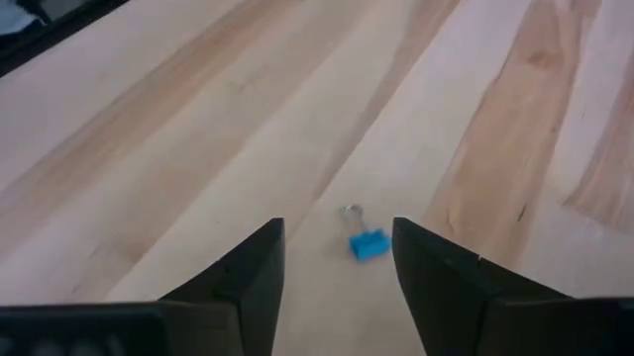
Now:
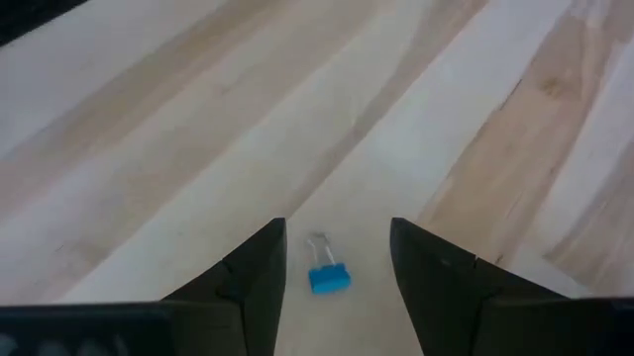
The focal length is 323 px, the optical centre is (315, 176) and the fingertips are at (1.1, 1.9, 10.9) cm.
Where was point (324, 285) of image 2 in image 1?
[366, 249]
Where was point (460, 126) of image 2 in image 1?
[462, 100]
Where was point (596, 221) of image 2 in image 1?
[604, 165]
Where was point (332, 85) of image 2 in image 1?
[337, 78]
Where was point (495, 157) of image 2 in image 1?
[500, 123]
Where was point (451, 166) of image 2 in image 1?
[461, 135]
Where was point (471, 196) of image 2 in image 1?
[485, 158]
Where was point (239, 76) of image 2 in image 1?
[250, 76]
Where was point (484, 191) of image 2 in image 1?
[497, 153]
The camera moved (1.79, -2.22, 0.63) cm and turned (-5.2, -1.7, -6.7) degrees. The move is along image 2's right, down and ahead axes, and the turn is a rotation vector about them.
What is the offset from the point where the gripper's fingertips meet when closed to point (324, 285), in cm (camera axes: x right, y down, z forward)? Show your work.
In image 1: (366, 249)
Lens distortion: small
Corrected for the turn = (366, 249) rotated by (5.2, 1.7, 6.7) degrees = (368, 225)
Parallax in y = 225 − 285 = -60 px
Pixels from centre = 225 − 176 = 49 px
Depth = (focal length × move down − pixels from centre × move ahead) ÷ parallax = (323 × (-2.22) − 49 × 0.63) ÷ (-60) = (-717.06 − 30.87) ÷ (-60) = -747.93 ÷ (-60) = 12.5 cm
Right of the camera = (x − centre x) × depth ÷ focal length = (324 − 315) × 12.5 ÷ 323 = 0.3 cm
Down from the camera = (y − centre y) × depth ÷ focal length = (285 − 176) × 12.5 ÷ 323 = 4.2 cm
Offset = (right, down, depth) − fingertips = (0.3, 4.2, 12.5) − (1.1, 1.9, 10.9) = (-0.8, 2.3, 1.6) cm
Between the fingers? no
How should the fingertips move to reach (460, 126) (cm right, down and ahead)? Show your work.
In image 1: (462, 100)
Lens distortion: small
Corrected for the turn = (462, 100) rotated by (5.2, 1.7, 6.7) degrees = (487, 86)
Parallax in y = 86 − 126 = -40 px
Pixels from centre = 86 − 176 = -90 px
Depth = (focal length × move down − pixels from centre × move ahead) ÷ parallax = (323 × (-2.22) − (-90) × 0.63) ÷ (-40) = (-717.06 − (-56.7)) ÷ (-40) = -660.36 ÷ (-40) = 16.5 cm
Right of the camera = (x − centre x) × depth ÷ focal length = (460 − 315) × 16.5 ÷ 323 = 7.4 cm
Down from the camera = (y − centre y) × depth ÷ focal length = (126 − 176) × 16.5 ÷ 323 = -2.6 cm
Offset = (right, down, depth) − fingertips = (7.4, -2.6, 16.5) − (1.1, 1.9, 10.9) = (6.3, -4.5, 5.6) cm
Between the fingers? no
